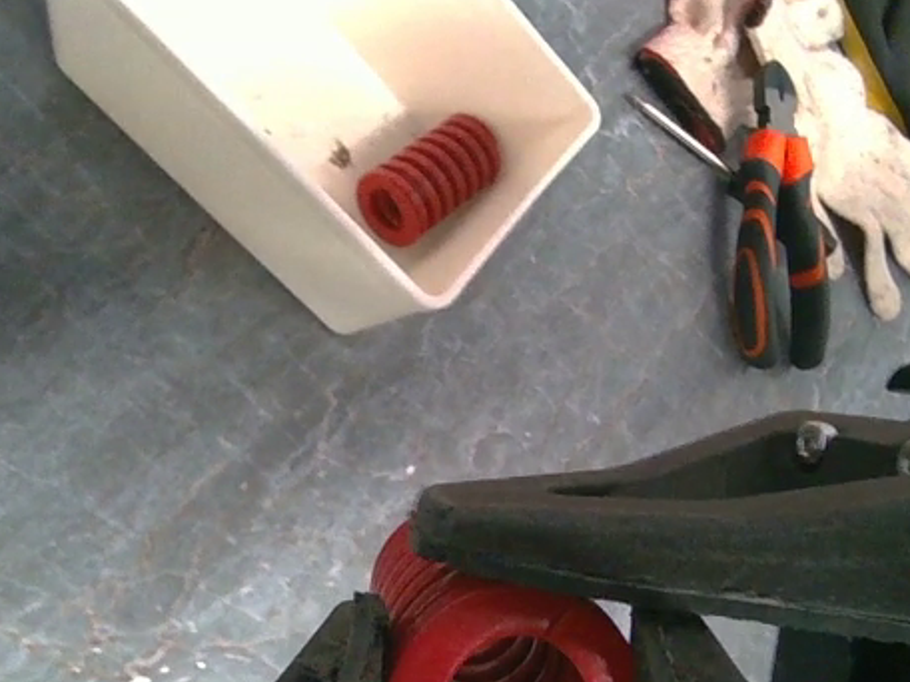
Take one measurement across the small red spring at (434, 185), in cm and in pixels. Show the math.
Physical size ~ 2.8 cm
Edges: (407, 145), (452, 211)
Size in pixels = sqrt((452 - 407)**2 + (211 - 145)**2) = 80 px
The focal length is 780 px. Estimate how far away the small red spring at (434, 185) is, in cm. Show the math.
Distance from the camera = focal length * physical size / size in pixels = 780 * 2.8 / 80 = 27.3 cm
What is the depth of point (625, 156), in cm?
38.0
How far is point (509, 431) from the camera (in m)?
0.31
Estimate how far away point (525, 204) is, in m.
0.24
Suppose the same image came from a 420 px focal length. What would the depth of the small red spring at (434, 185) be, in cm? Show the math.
Distance from the camera = focal length * physical size / size in pixels = 420 * 2.8 / 80 = 14.7 cm
